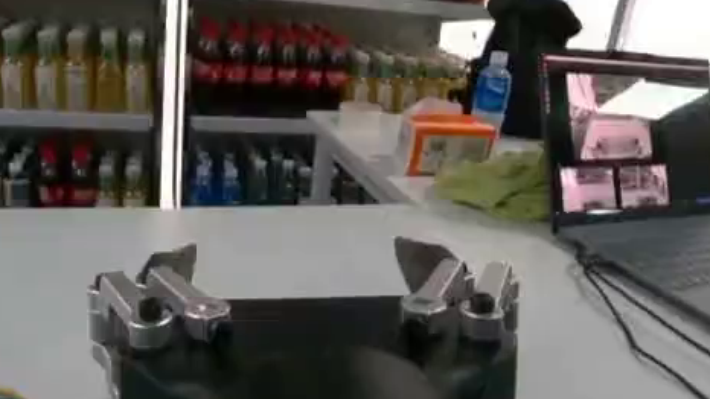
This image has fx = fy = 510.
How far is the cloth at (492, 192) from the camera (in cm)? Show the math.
Physical size ≈ 8.2 cm
Edge pixels: (492, 157), (492, 213)
Size in the image = 213 - 157 = 56 px
Distance from the camera = focal length · physical size / size in the image = 510 · 8.2 / 56 = 74.7 cm
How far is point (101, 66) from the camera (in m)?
1.275
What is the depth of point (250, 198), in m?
1.444
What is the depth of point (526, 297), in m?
0.499
